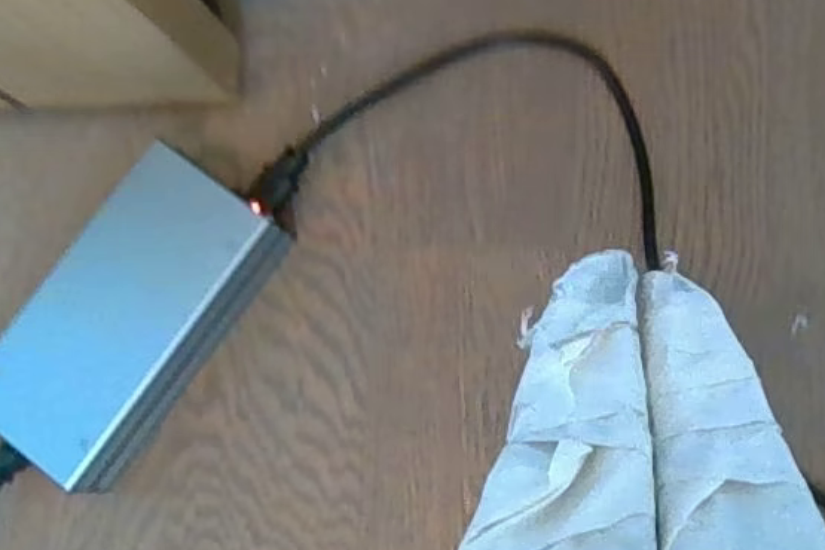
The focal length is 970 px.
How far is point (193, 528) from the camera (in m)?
0.664
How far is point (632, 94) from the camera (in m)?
0.682
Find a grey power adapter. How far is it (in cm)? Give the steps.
Position in the image: (76, 385)
Edge pixels: (22, 454), (229, 191)
Apparent span = √((229 - 22)² + (454 - 191)²) = 335 px
Real span ≈ 21.7 cm
Depth = focal length × real span / apparent span = 970 × 21.7 / 335 = 62.8 cm
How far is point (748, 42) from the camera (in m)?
0.681
